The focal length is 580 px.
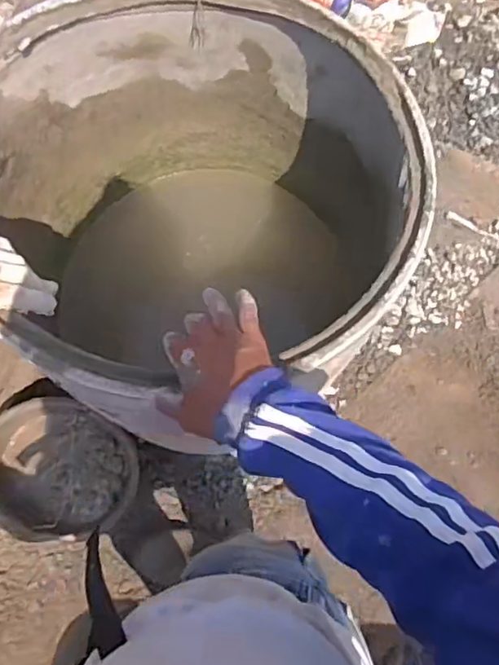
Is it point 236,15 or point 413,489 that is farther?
point 236,15

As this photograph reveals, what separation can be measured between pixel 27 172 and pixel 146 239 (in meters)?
0.306

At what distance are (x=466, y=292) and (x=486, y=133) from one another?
486 millimetres

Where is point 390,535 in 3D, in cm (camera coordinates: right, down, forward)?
(9.1, 12.8, 38.1)

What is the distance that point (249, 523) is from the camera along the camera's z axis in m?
1.349

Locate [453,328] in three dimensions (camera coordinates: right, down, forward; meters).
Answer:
(0.525, -0.014, 1.474)

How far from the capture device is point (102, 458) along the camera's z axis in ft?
3.963

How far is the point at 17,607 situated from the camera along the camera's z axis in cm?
126.4

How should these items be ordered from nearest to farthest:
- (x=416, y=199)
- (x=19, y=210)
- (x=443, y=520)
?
(x=443, y=520), (x=416, y=199), (x=19, y=210)

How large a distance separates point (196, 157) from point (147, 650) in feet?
3.055

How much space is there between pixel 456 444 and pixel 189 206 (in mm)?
844

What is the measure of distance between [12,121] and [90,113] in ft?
0.503

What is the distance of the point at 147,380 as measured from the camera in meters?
0.603

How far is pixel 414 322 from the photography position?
1.471 metres

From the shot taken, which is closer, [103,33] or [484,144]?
[103,33]

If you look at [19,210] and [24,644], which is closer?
[19,210]

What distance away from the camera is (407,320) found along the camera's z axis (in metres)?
1.474

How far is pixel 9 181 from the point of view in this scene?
0.880 metres

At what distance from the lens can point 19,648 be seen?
4.092 ft

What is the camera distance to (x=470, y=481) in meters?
1.390

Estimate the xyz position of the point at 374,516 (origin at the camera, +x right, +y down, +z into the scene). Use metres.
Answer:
(0.082, 0.118, 0.388)

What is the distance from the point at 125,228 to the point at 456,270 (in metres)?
0.864

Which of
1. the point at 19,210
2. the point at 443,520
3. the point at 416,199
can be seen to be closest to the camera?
the point at 443,520
